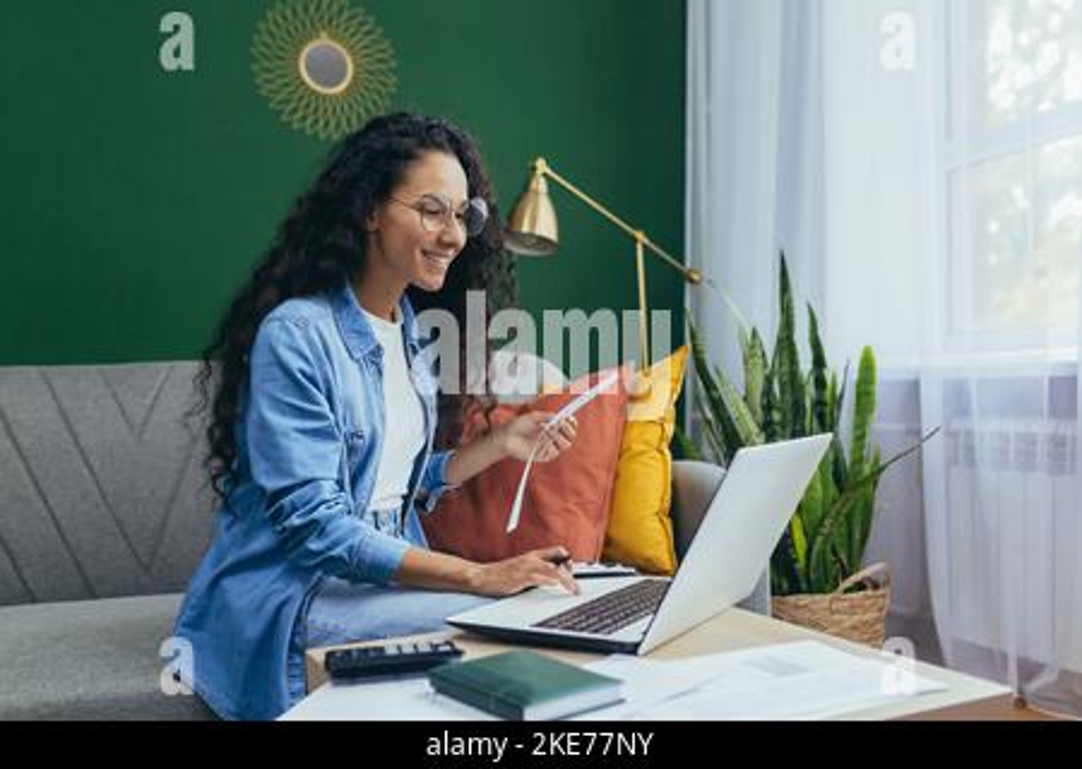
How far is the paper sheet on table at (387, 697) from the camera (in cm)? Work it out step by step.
Endpoints: (279, 718), (496, 718)
True size ≈ 17.8 cm
Apparent size = 496 − 279 = 217 px
Focal length ≈ 1040 px
Depth = focal length × true size ÷ apparent size = 1040 × 17.8 ÷ 217 = 85.3 cm
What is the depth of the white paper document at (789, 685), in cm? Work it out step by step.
Endpoints: (624, 685), (944, 685)
True size ≈ 27.2 cm
Apparent size = 944 − 624 = 320 px
Depth = focal length × true size ÷ apparent size = 1040 × 27.2 ÷ 320 = 88.4 cm
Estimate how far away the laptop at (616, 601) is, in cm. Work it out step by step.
Endpoints: (485, 635), (831, 434)
True size ≈ 40.8 cm
Apparent size = √((831 − 485)² + (635 − 434)²) = 400 px
Depth = focal length × true size ÷ apparent size = 1040 × 40.8 ÷ 400 = 106.1 cm
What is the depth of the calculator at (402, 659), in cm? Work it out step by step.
Endpoints: (324, 665), (463, 652)
True size ≈ 12.4 cm
Apparent size = √((463 − 324)² + (665 − 652)²) = 140 px
Depth = focal length × true size ÷ apparent size = 1040 × 12.4 ÷ 140 = 92.1 cm
